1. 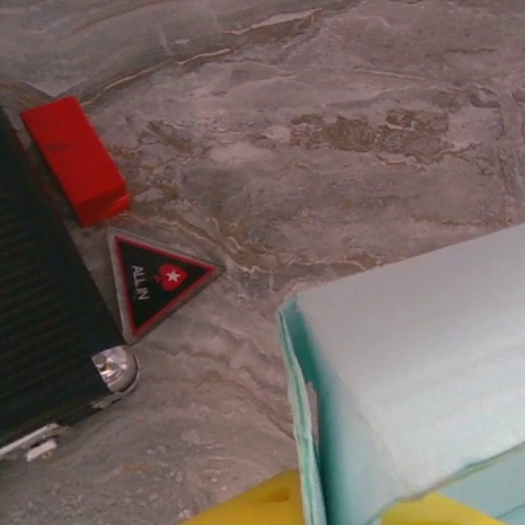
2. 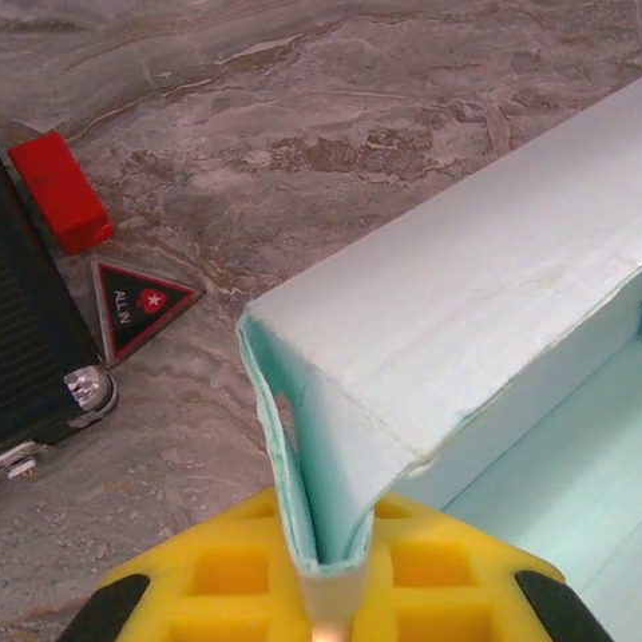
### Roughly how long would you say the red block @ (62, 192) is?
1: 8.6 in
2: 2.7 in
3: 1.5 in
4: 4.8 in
2: 2.7 in

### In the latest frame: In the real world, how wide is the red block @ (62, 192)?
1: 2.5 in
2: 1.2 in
2: 1.2 in

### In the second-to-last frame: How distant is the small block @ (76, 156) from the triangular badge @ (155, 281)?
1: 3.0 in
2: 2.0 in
1: 3.0 in

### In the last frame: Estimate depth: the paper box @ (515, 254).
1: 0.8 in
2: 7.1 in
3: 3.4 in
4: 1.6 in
3: 3.4 in

